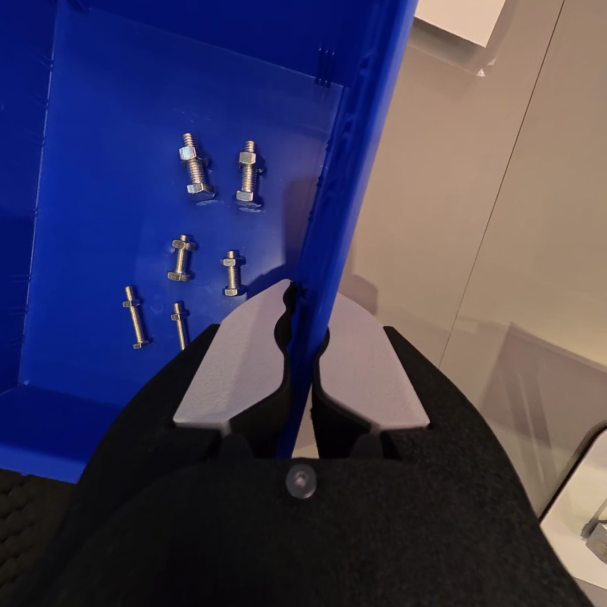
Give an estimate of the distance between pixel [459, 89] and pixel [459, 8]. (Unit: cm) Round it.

That's roughly 4 cm.

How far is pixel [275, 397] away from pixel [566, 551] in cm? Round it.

roughly 40 cm

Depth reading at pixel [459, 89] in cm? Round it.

I'd estimate 17 cm.

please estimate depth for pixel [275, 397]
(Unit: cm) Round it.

Close to 7 cm.

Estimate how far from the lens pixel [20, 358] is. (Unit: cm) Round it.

19 cm, roughly.

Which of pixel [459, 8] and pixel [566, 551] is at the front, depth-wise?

Pixel [459, 8] is nearer.

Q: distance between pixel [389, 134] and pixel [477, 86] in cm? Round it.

I get 6 cm.

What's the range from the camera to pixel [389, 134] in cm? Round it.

About 17 cm.

